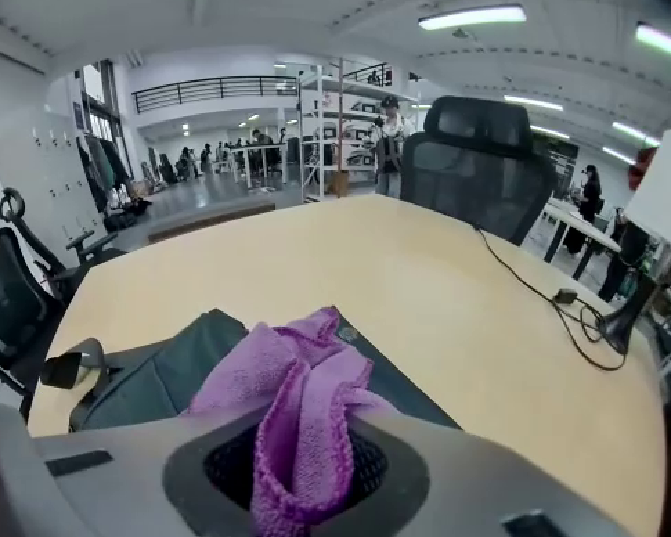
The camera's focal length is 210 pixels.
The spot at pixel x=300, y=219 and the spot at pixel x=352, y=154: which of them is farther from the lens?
The spot at pixel x=352, y=154, I'd say.
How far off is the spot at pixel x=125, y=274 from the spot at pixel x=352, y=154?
About 354.6 cm.
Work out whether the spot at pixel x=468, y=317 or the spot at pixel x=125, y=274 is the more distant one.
It would be the spot at pixel x=125, y=274.
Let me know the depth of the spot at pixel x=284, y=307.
That's 25.9 cm.
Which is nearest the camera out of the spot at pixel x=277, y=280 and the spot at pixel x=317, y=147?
It's the spot at pixel x=277, y=280.
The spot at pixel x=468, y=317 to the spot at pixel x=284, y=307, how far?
Close to 25.0 cm.
